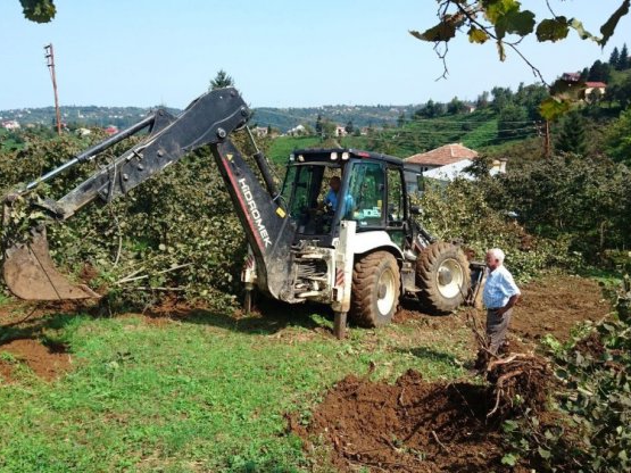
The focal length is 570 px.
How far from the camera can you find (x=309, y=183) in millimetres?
8995

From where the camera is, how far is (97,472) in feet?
14.3

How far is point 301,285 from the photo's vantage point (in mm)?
8098

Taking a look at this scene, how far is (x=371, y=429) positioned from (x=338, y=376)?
1440 millimetres

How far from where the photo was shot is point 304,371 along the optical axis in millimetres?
6597

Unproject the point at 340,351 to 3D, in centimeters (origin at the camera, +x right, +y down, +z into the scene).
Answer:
(33, 151, 743)

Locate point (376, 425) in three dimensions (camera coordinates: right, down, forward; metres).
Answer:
(0.56, 1.72, 5.14)

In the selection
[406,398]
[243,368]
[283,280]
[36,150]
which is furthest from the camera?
[36,150]

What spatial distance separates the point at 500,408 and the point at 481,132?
257ft

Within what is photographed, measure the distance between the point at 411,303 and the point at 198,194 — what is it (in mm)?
4627

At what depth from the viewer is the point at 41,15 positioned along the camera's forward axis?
3.00m

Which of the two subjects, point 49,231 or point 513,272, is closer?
point 49,231

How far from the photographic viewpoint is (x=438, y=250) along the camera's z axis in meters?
9.72

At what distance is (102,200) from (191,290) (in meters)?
3.25

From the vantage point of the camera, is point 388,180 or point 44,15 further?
point 388,180

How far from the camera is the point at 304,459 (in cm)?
463

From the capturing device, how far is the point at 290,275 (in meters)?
7.89

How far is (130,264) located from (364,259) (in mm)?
3678

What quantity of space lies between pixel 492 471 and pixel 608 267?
13.8 metres

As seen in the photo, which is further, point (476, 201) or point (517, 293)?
point (476, 201)

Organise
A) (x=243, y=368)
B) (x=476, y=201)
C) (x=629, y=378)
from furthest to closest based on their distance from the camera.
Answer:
(x=476, y=201) > (x=243, y=368) > (x=629, y=378)

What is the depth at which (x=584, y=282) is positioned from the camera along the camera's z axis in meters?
13.7

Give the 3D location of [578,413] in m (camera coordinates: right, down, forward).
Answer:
(1.63, 1.09, 3.49)
